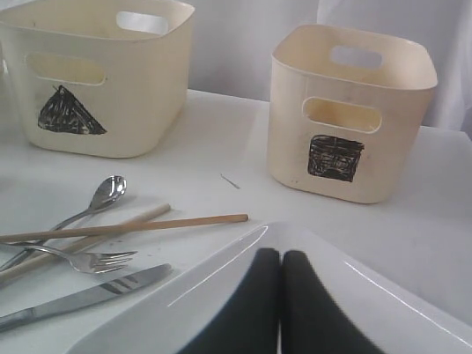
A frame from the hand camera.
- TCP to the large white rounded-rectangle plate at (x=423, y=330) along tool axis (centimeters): 16.0
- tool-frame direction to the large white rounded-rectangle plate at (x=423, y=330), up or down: down
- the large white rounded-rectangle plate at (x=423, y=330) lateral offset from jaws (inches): right 4.3
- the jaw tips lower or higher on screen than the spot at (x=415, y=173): lower
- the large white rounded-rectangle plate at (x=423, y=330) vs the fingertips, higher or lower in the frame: lower
